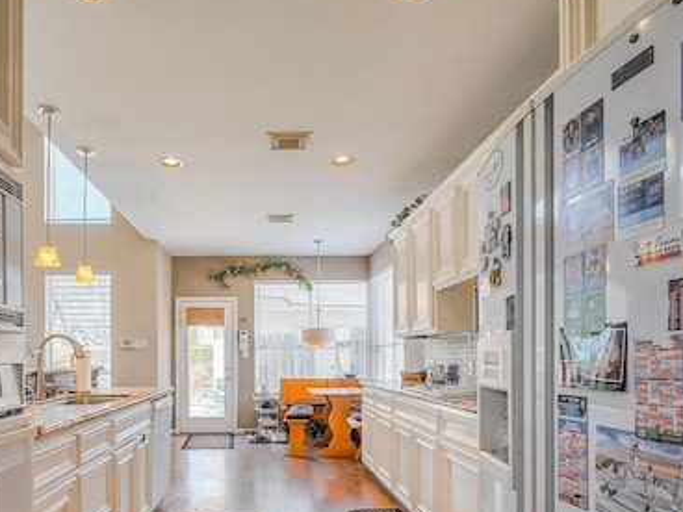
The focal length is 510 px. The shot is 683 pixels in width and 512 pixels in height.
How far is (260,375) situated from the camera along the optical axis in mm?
7222

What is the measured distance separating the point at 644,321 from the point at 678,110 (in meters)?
0.37

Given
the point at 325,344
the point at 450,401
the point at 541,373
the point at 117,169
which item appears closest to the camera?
the point at 541,373

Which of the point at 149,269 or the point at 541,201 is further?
the point at 149,269

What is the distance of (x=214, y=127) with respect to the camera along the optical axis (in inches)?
124

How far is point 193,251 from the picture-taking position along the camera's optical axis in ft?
23.0

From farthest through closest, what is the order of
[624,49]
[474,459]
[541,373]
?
1. [474,459]
2. [541,373]
3. [624,49]

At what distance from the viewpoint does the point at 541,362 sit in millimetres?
1379

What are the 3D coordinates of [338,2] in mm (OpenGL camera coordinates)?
(-36, 985, -2163)

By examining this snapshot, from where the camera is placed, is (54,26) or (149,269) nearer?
(54,26)

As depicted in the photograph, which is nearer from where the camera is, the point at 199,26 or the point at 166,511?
the point at 199,26

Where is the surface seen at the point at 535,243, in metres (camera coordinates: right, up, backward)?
(0.49, 0.02, -1.45)

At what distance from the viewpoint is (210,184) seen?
13.8ft

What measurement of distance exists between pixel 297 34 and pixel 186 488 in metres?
3.52

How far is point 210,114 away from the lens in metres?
2.98

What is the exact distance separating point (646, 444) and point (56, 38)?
250 cm

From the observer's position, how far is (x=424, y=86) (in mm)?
2878

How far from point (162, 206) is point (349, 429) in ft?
10.4

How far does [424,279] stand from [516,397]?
252 cm

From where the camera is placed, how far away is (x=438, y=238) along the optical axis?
3747 mm

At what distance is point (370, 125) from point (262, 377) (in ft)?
16.0

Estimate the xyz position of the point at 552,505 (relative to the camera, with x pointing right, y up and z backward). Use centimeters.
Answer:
(51, -62, -131)

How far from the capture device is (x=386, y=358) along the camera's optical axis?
22.4ft
